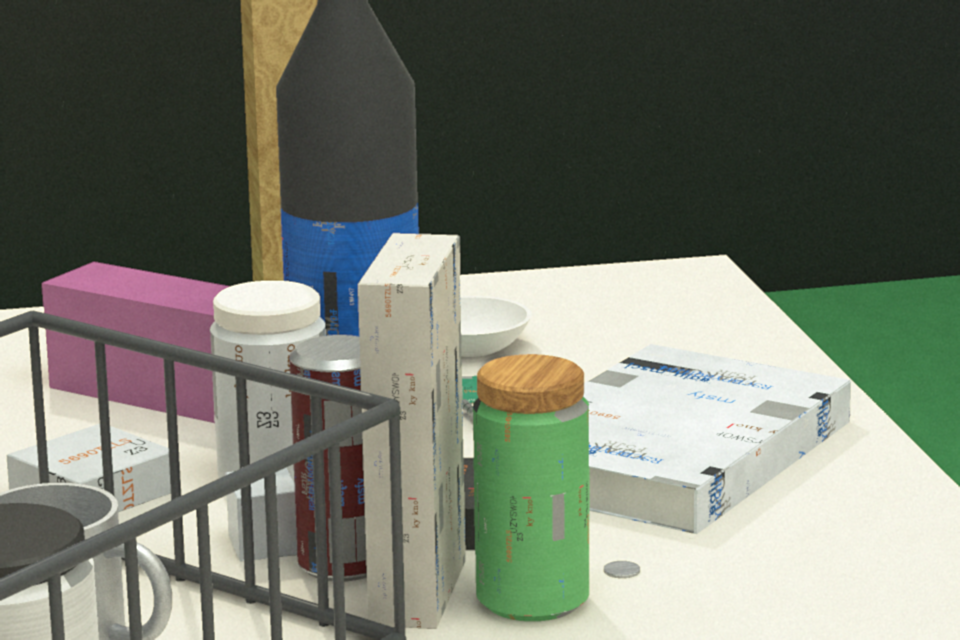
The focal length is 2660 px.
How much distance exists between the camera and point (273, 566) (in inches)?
52.58

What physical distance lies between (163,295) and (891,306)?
2767 millimetres

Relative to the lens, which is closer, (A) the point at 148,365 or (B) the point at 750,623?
(B) the point at 750,623

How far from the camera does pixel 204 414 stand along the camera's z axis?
177.7 centimetres

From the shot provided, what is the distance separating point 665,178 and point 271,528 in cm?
310.3

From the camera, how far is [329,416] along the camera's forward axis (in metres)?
1.49

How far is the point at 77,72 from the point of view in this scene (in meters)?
4.11

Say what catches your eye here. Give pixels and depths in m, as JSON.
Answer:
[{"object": "book", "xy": [700, 432], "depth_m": 1.662}, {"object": "coin", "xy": [621, 569], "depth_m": 1.532}]

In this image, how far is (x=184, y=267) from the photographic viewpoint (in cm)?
424.5

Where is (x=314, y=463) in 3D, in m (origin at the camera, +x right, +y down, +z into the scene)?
(-0.089, 0.078, 1.439)

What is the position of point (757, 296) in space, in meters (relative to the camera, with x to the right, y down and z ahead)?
(0.210, -0.018, 2.017)

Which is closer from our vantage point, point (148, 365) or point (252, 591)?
point (252, 591)

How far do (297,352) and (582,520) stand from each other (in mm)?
187

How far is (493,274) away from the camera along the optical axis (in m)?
2.08

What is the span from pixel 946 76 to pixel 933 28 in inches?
3.44

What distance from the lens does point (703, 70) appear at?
4.34 metres

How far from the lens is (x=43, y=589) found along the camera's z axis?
1.30m

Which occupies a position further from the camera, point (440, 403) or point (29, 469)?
point (29, 469)
